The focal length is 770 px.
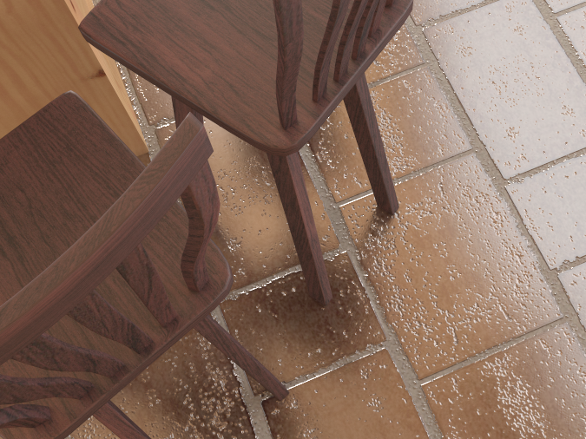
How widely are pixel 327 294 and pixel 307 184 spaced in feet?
1.09

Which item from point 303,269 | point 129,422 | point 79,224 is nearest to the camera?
point 79,224

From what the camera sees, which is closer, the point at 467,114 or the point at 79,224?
the point at 79,224

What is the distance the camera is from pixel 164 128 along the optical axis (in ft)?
7.17

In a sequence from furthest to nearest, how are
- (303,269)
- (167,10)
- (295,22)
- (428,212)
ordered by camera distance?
(428,212)
(303,269)
(167,10)
(295,22)

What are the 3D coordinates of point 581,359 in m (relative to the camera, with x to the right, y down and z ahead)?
(0.71, 0.35, 1.85)

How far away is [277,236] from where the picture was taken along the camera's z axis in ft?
6.68

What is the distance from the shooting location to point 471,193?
204 centimetres

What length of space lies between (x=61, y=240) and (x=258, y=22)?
463 millimetres

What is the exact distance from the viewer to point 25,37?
5.30 feet

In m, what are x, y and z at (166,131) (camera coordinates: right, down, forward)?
(-0.35, -0.24, 2.18)

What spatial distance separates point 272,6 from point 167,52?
0.18 metres

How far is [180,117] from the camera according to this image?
1.57 m

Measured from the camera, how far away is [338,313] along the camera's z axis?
1944 millimetres

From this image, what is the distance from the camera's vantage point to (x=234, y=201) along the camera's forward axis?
6.84 feet

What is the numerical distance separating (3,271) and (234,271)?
0.92 metres

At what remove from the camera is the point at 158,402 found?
1.90 m

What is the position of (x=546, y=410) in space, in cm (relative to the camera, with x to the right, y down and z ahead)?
(61, 46, 181)

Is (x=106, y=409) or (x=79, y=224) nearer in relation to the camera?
(x=79, y=224)

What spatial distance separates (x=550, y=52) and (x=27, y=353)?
1.89 metres

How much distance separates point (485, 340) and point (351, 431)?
404 millimetres

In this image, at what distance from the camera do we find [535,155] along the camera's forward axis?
2064mm

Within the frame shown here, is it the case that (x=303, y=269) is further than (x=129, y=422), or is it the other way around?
(x=303, y=269)
